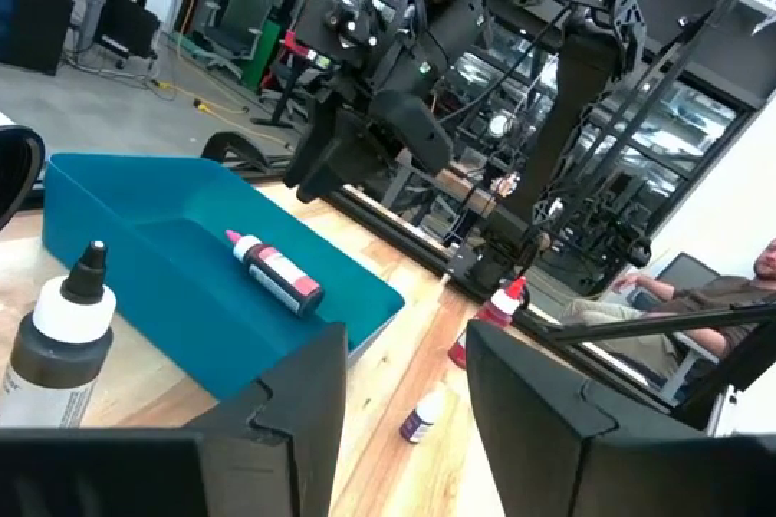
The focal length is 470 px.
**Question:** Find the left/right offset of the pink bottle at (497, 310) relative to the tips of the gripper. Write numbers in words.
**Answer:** right by one hundred thirty-two millimetres

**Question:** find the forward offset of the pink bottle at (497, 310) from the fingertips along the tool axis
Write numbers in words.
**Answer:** three hundred seventy-two millimetres

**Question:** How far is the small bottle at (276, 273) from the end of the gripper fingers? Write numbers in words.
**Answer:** three hundred thirty-seven millimetres

